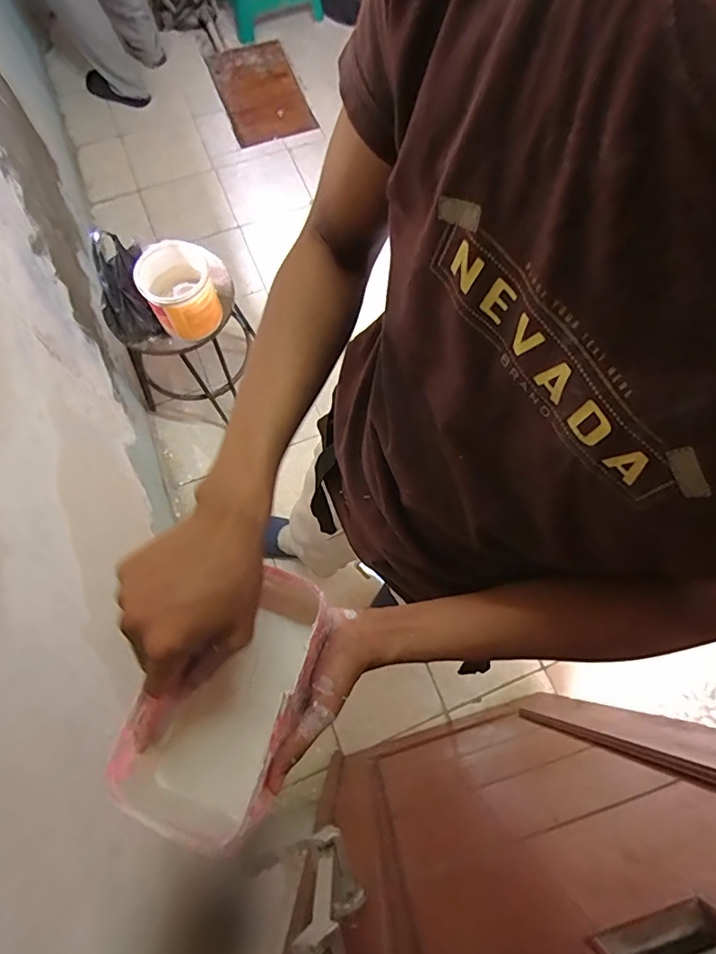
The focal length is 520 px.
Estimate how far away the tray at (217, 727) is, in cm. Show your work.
Edges: (293, 574), (161, 835)
Actual span ≈ 23.8 cm
Span in the image = √((293 − 161)² + (835 − 574)²) = 292 px
Depth = focal length × actual span ÷ span in the image = 520 × 23.8 ÷ 292 = 42.4 cm
